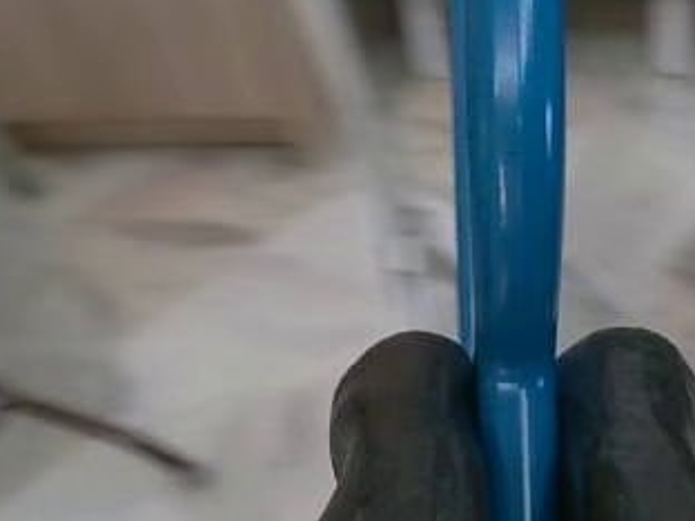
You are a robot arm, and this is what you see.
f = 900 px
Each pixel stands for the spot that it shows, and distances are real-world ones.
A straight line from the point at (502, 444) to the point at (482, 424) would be 0.3 cm long.
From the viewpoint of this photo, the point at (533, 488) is 7.6 cm away.
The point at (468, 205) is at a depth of 8.6 cm.
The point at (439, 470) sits 7.0 cm from the camera.
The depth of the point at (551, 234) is 8.3 cm.
